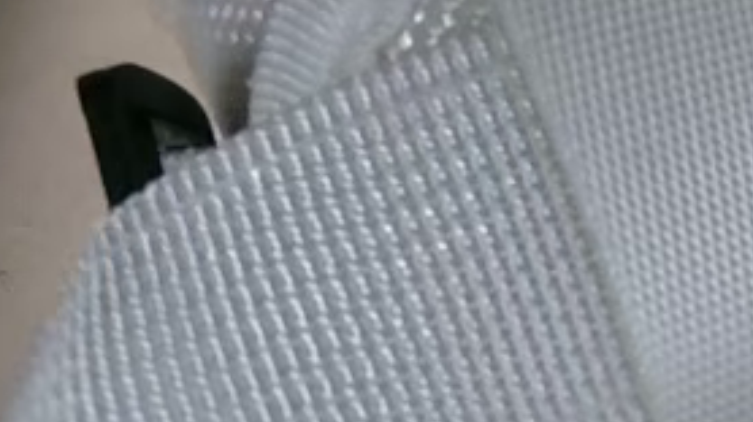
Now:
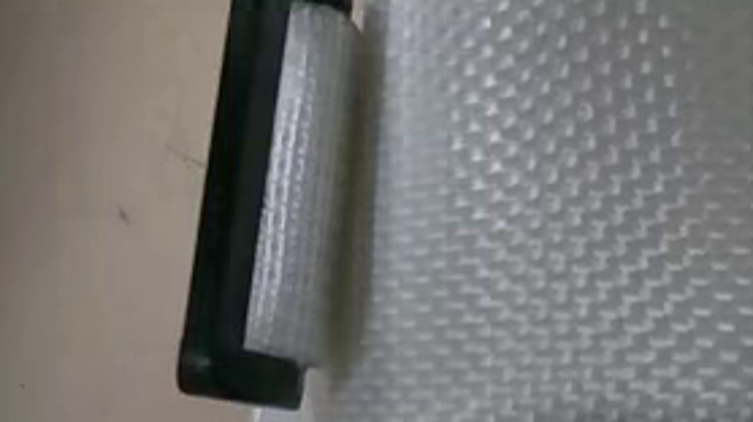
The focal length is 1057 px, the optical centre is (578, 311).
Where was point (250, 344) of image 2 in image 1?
moved
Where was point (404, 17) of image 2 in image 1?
moved
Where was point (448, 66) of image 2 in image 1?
moved
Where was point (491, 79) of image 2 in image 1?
moved
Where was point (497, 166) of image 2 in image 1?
moved
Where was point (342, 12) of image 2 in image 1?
on the gripper
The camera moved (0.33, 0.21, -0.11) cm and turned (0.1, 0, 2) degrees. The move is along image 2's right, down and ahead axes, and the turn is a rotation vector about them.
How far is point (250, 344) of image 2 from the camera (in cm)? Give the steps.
Match in image 1: it moved, so can't triangulate
Depth by eye ≈ 6.9 cm
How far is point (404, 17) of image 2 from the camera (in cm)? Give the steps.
Match in image 1: it moved, so can't triangulate
Depth by eye ≈ 7.5 cm
